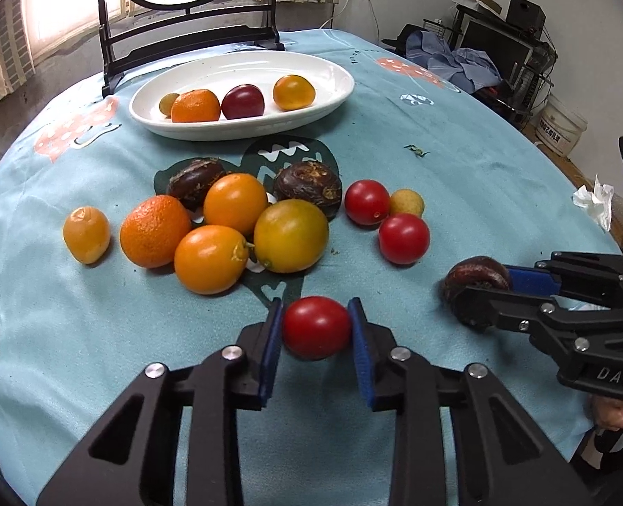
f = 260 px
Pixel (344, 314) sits 109 mm from the camera.
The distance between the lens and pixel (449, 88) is 367 mm.
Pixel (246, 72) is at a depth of 298 mm.
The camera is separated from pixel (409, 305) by 137 mm.
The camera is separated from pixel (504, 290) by 98 mm.
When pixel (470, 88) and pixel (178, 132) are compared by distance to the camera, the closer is pixel (178, 132).
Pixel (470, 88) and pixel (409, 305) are 1042 mm apart.
